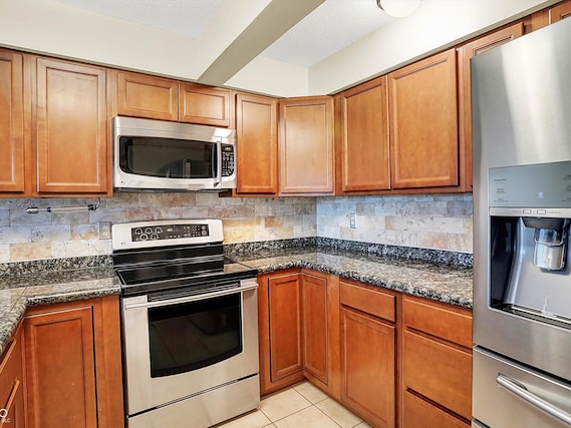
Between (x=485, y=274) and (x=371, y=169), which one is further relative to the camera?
(x=371, y=169)

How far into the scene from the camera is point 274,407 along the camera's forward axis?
220 centimetres

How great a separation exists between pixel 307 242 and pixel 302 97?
1.24 meters

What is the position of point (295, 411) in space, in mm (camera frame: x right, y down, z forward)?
(65, 1232, 2146)

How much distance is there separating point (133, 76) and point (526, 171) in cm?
208

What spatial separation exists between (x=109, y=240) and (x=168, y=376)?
96 cm

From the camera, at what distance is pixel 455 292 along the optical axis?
148 cm

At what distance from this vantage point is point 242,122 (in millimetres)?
2459

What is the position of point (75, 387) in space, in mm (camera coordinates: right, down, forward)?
(-1003, 832, 1696)

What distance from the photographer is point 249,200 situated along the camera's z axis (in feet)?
9.19

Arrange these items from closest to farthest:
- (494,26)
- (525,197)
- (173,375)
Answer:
1. (525,197)
2. (494,26)
3. (173,375)

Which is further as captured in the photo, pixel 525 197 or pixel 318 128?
pixel 318 128

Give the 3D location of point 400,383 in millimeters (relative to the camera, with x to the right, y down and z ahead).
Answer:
(580, 850, 1702)

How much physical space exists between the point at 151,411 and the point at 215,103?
1.87m

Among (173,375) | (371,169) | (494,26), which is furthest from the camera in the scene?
(371,169)

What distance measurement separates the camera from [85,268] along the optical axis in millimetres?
2204

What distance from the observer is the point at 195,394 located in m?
1.94

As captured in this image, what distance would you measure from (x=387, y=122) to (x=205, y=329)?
1.63 metres

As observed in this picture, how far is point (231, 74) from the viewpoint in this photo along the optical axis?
2.15 meters

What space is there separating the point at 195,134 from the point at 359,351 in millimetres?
1655

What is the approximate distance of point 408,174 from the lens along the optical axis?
1978 millimetres

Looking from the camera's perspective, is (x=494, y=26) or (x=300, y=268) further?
(x=300, y=268)

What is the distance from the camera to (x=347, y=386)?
205 centimetres
